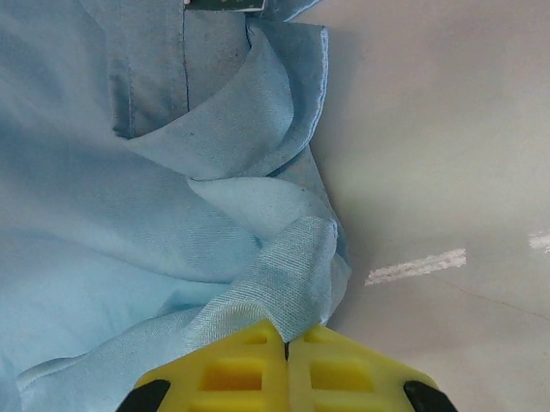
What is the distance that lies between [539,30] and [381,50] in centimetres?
5.8

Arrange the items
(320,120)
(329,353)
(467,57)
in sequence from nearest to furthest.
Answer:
(329,353) < (467,57) < (320,120)

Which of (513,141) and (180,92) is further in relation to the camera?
(180,92)

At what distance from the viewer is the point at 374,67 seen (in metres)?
0.166

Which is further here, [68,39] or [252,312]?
[68,39]

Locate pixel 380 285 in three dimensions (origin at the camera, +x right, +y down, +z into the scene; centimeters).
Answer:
(5.7, 4.3, 20.5)

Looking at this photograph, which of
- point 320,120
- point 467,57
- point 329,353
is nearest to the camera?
point 329,353

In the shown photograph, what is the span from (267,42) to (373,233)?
4.17 inches

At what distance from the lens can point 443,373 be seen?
209 mm

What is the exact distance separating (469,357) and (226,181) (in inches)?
6.21

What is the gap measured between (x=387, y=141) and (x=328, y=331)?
0.116m

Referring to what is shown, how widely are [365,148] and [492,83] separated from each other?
0.058 meters

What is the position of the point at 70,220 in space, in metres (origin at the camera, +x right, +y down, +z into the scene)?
(-0.127, 0.009, 0.238)

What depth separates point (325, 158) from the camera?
0.191m

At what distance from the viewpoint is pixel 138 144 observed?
0.177 m

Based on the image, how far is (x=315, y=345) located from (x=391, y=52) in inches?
5.26

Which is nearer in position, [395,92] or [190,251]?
[395,92]

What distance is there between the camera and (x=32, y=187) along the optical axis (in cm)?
24.9

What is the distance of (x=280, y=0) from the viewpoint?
16.7cm

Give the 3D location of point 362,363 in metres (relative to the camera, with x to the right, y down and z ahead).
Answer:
(0.016, 0.029, 0.070)

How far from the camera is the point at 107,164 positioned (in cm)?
23.0

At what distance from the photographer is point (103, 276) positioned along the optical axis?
0.776ft

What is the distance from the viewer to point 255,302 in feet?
0.289
